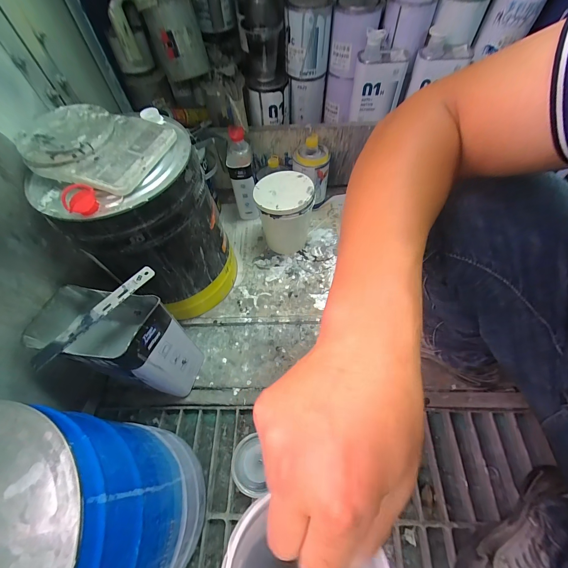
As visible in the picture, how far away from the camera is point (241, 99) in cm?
67.3

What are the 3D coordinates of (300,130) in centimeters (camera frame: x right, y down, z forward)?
(4.7, -43.2, 79.6)

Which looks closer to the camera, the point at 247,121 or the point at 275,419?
the point at 275,419

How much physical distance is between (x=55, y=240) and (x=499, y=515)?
91.4 centimetres

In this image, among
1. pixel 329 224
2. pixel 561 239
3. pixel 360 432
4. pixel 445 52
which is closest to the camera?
pixel 360 432

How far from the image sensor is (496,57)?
0.188 metres

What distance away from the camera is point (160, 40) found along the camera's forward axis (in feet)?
1.907

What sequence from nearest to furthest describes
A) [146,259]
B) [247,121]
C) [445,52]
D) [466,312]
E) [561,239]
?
[561,239] → [466,312] → [146,259] → [445,52] → [247,121]

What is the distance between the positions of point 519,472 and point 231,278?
27.56 inches

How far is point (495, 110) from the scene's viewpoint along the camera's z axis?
19.8 centimetres

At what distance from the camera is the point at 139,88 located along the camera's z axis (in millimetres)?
660

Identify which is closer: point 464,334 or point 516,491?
point 464,334

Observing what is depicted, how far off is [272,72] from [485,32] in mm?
450

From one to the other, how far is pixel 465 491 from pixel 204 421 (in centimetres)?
51.3

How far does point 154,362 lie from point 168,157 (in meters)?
0.330

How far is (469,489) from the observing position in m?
0.511

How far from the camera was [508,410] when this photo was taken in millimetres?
560

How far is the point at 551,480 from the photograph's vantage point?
1.500 ft

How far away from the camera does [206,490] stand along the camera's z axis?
0.540 metres

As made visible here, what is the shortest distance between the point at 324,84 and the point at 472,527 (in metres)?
1.005

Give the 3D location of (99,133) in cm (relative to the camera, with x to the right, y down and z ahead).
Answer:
(-27.0, -21.9, 41.4)

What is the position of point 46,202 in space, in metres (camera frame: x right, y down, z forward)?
(-0.337, -0.115, 0.403)

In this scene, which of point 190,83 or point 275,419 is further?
point 190,83
